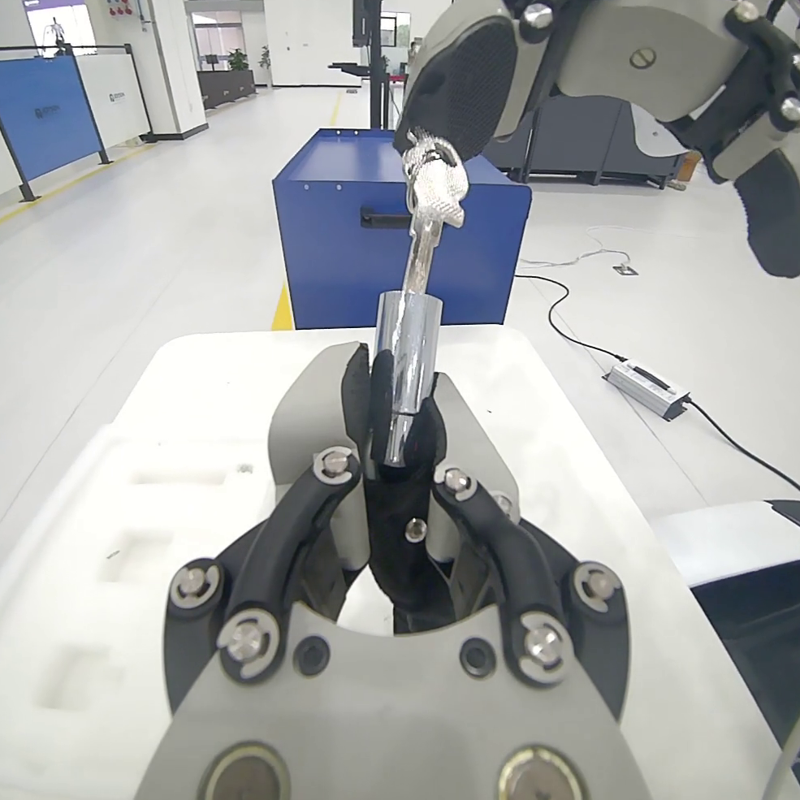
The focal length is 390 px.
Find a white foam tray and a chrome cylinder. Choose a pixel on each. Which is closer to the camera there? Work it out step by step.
White foam tray: pixel (48, 698), depth ≈ 23.2 cm
Chrome cylinder: pixel (408, 317), depth ≈ 11.6 cm
Compare the depths: 11.6 < 23.2
Closer: chrome cylinder
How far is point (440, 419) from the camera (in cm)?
10.6
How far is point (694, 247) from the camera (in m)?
2.726
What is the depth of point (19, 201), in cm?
313.5
